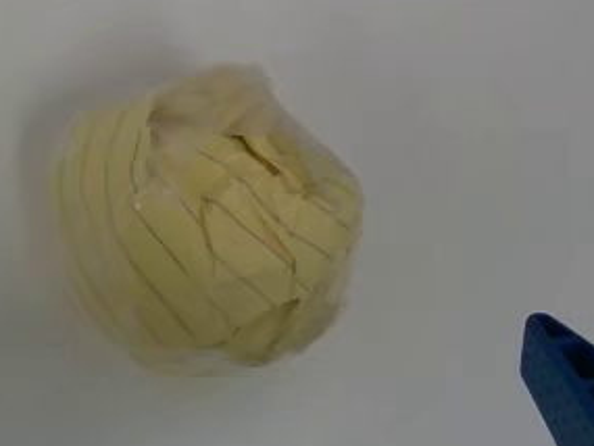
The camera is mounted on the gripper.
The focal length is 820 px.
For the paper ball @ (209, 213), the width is 63 mm.
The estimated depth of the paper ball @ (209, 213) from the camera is 152 mm.
